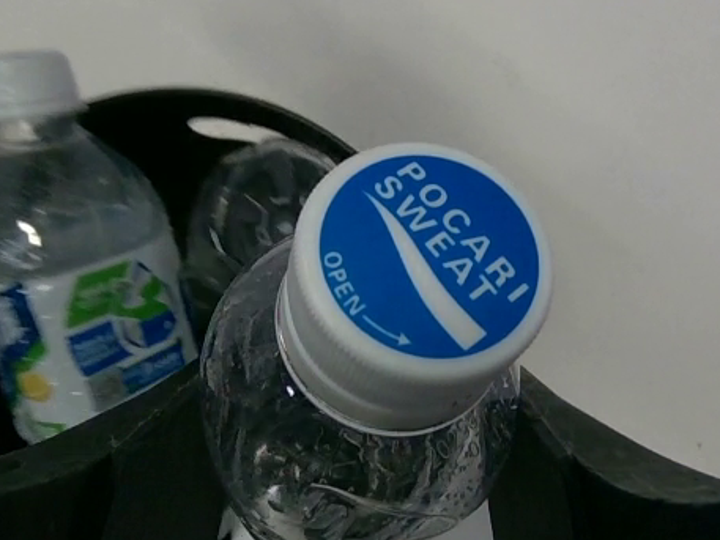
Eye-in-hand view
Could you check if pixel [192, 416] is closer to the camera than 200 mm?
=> yes
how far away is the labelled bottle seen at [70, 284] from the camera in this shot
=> 183 mm
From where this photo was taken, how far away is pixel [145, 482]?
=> 87 mm
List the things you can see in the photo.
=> Clear plastic bottles, a black container, dark gripper fingers and a pale plain surface.
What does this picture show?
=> A clear plastic bottle with a Pocari Sweat cap is held up close between dark gripper fingers, with other clear bottles in a black container behind it.
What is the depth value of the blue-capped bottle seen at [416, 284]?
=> 76 mm
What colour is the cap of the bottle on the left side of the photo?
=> It is white.
